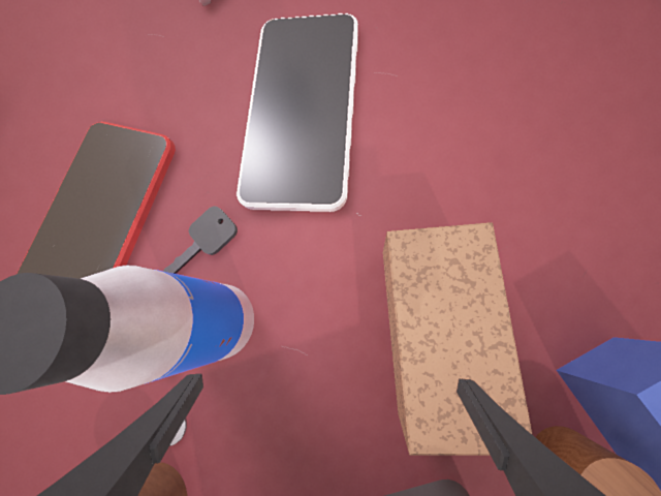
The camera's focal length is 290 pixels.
Prompt: Of the cylinder at (598, 463) and the key at (206, 237), which one is farther from the camera?
Response: The key is deeper.

Prompt: Any idea how far the phone at (301, 115) is from the surface at (622, 177)? Measure in mm.
Response: Around 190 millimeters.

Prompt: Which object, the box at (449, 334) or the surface at (583, 168), has more distance to the camera?
Response: The surface at (583, 168), it's more distant.

Prompt: Estimate the distance from the camera to the phone at (301, 115). Measure in mm.
Response: It's about 191 millimeters away.

